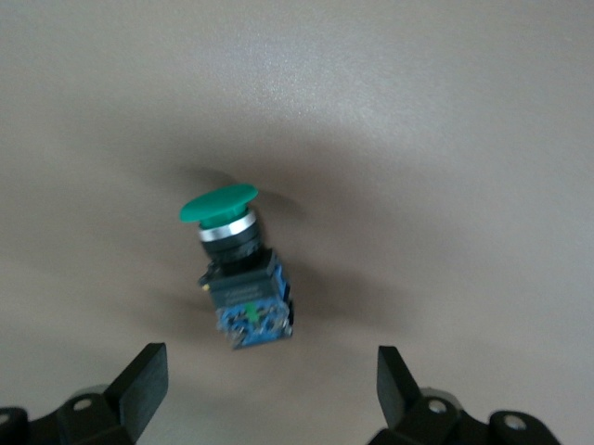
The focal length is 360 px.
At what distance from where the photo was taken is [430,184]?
0.188 m

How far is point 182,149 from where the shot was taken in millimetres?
186

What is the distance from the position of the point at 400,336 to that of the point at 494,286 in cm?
6.0

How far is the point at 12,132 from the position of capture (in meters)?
0.186

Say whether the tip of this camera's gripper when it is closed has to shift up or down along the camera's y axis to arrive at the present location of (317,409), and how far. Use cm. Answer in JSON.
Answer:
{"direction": "down", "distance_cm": 5.8}

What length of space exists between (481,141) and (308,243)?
4.08 inches

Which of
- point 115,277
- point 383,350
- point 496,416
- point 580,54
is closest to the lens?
point 496,416

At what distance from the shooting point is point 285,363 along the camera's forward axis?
8.62 inches

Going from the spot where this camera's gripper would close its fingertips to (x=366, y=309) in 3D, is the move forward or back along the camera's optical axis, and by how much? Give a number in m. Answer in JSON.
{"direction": "forward", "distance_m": 0.044}

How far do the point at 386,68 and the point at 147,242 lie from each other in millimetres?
156

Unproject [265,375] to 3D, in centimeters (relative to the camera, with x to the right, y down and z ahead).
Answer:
(-2.1, 9.3, 22.1)

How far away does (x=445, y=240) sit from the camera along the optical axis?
7.72 inches

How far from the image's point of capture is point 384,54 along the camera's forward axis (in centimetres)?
17.2

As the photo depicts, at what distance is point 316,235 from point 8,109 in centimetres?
17.2

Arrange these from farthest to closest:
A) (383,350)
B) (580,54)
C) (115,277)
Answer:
(115,277), (580,54), (383,350)

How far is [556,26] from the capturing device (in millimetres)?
167

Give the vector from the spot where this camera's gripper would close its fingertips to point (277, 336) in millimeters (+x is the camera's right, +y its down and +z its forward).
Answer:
(0, -4, 13)

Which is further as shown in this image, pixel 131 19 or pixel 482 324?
pixel 482 324

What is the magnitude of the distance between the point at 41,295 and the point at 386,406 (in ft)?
0.664

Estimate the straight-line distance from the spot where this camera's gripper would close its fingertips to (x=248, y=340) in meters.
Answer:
0.020

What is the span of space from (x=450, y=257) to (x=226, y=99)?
0.146 meters

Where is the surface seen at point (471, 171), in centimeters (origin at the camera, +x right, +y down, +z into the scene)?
(9.0, -2.8, 18.6)

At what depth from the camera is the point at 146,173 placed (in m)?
0.190

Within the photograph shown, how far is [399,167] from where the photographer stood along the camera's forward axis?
0.186 m

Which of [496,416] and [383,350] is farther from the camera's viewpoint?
[383,350]

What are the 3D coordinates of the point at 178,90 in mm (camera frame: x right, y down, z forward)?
(-60, -67, 179)

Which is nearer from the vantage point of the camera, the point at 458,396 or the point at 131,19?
the point at 131,19
